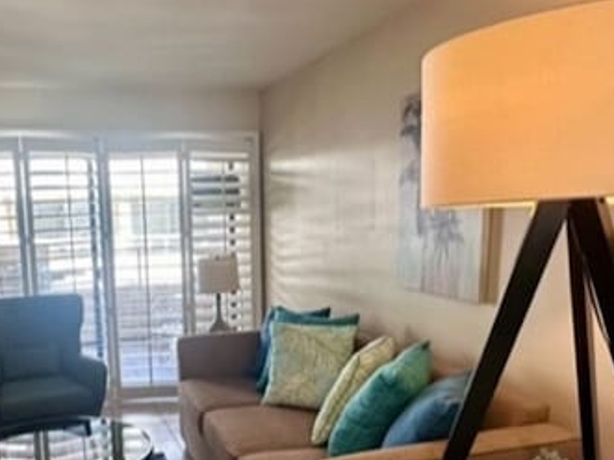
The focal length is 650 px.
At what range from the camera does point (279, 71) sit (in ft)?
14.1

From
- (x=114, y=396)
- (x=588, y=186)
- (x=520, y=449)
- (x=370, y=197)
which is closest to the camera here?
(x=588, y=186)

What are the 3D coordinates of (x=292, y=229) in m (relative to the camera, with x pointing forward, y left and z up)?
(4.48, 0.11, 0.00)

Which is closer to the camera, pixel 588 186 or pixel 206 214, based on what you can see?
pixel 588 186

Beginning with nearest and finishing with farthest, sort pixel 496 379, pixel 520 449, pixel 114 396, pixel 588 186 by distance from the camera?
pixel 588 186, pixel 496 379, pixel 520 449, pixel 114 396

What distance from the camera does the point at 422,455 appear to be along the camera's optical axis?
1.86m

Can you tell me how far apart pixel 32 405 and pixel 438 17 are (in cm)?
269

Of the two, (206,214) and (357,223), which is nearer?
(357,223)

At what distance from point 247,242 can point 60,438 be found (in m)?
2.43

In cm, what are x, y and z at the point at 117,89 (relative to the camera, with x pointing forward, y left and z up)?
(453, 133, 97)

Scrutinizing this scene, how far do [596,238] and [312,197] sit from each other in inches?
109

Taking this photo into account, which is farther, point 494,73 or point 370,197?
point 370,197

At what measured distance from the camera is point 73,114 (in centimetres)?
446

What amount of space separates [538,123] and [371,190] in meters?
2.09

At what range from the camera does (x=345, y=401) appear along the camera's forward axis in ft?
8.49

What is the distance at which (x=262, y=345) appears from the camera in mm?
3554

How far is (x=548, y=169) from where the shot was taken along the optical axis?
1.30 m

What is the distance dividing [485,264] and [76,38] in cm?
223

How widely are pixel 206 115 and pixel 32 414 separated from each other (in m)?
2.51

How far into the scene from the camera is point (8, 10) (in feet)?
9.15

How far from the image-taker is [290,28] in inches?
132

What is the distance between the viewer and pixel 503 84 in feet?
4.45

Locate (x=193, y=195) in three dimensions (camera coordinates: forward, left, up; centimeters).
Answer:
(480, 85, 25)
